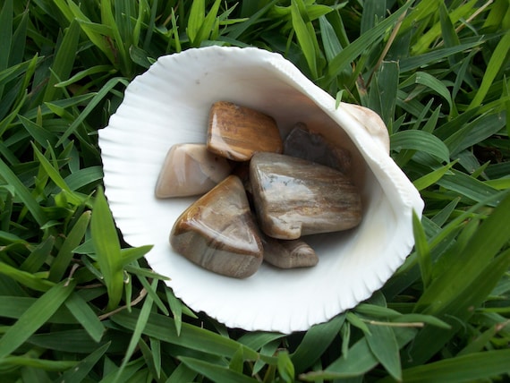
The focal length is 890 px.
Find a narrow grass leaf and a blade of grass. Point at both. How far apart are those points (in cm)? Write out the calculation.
Narrow grass leaf: at (186, 336), depth ≈ 21.3 cm
Blade of grass: at (107, 249), depth ≈ 20.5 cm
Gap in the image plane ≈ 2.8 cm
Depth gap = 21.3 − 20.5 = 0.8 cm
Distance = √(gap in the image plane² + depth gap²) = √(2.8² + 0.8²) = 2.9 cm
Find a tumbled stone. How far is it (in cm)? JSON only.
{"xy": [301, 197], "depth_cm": 22.9}
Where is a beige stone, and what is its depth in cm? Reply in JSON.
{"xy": [220, 232], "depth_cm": 22.2}
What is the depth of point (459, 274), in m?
0.205
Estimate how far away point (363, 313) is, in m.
0.216
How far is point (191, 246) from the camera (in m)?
0.223
